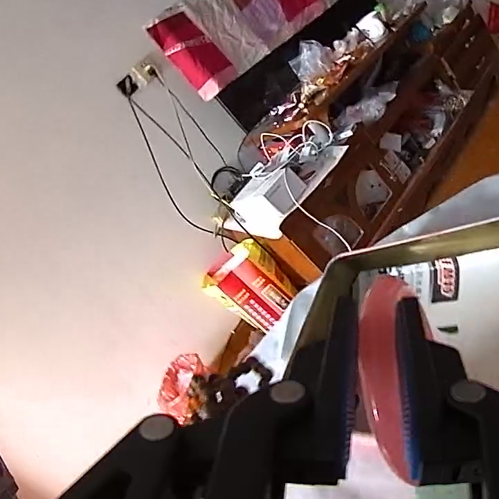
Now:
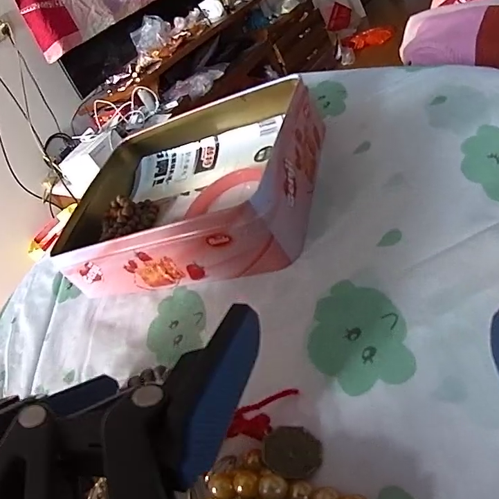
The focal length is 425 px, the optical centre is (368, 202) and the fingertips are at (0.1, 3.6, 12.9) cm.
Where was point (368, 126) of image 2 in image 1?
out of view
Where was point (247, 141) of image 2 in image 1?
[496, 268]
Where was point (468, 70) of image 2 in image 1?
out of view
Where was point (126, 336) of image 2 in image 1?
out of view
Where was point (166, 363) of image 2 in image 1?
out of view
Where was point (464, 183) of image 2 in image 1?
out of view
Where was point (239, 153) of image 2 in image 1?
[488, 284]
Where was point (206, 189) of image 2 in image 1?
[454, 331]
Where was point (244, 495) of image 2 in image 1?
out of view
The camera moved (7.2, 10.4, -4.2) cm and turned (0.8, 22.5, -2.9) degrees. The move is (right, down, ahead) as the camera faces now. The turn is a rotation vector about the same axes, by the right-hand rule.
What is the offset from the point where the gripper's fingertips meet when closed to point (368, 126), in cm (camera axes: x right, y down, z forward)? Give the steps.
In image 1: out of view, so can't triangulate
Depth ~ 30.5 cm
Right of the camera = (x - centre x) * depth / focal length = (368 - 368) * 30.5 / 425 = 0.0 cm
Down from the camera = (y - centre y) * depth / focal length = (126 - 202) * 30.5 / 425 = -5.5 cm
Offset = (right, down, depth) - fingertips = (0.0, -5.5, 30.5) - (0.1, 3.6, 12.9) = (-0.1, -9.1, 17.6) cm
Is that point where the fingertips would close? no
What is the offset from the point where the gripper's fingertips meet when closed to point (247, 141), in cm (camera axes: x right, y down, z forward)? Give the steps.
In image 1: (496, 268)
Lens distortion: small
Without the rotation = (496, 268) rotated by (-0.8, -22.5, 2.9) degrees = (322, 274)
Parallax in y = 274 - 141 = 133 px
Pixels from centre = 274 - 202 = 72 px
Depth = (focal length * move down - pixels from centre * move ahead) / parallax = (425 * 10.4 - 72 * (-4.2)) / 133 = (4420 - (-302.4)) / 133 = 4722.4 / 133 = 35.5 cm
Right of the camera ~ -10.5 cm
Down from the camera ~ -5.3 cm
Offset = (right, down, depth) - fingertips = (-10.5, -5.3, 35.5) - (0.1, 3.6, 12.9) = (-10.6, -8.9, 22.6) cm
Is that point where the fingertips would close? no
